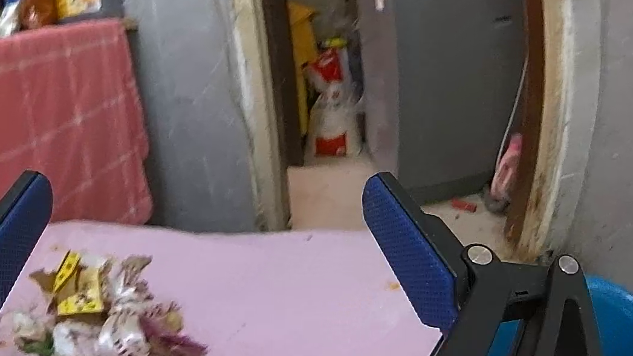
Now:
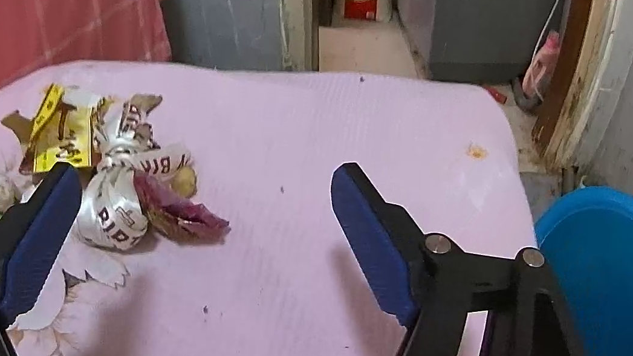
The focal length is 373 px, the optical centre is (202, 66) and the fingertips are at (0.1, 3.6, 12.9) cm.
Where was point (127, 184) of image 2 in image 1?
[133, 323]
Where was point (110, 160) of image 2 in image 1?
[119, 308]
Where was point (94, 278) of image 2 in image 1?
out of view
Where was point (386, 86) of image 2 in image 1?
[327, 241]
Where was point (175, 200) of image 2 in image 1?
[168, 333]
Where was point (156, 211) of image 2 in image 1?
[155, 341]
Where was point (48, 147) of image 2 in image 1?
[68, 296]
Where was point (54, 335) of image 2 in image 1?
out of view
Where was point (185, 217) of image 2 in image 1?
[175, 343]
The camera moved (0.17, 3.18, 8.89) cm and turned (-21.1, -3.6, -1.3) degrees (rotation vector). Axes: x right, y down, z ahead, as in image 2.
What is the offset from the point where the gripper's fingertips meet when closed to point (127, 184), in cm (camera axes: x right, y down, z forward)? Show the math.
In image 1: (133, 323)
Lens distortion: too large to triangulate
Estimated depth ≈ 17.5 cm
Right of the camera ≈ -3.7 cm
Down from the camera ≈ 5.8 cm
Offset = (right, down, depth) - fingertips = (-3.7, 5.8, 17.5) - (0.1, 3.6, 12.9) = (-3.8, 2.2, 4.6) cm
Would closing now pinch that exact spot? no
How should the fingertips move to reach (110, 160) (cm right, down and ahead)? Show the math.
In image 1: (119, 308)
Lens distortion: too large to triangulate
Estimated depth ≈ 19.5 cm
Right of the camera ≈ -5.1 cm
Down from the camera ≈ 5.2 cm
Offset = (right, down, depth) - fingertips = (-5.1, 5.2, 19.5) - (0.1, 3.6, 12.9) = (-5.2, 1.6, 6.6) cm
Would closing now pinch that exact spot? no
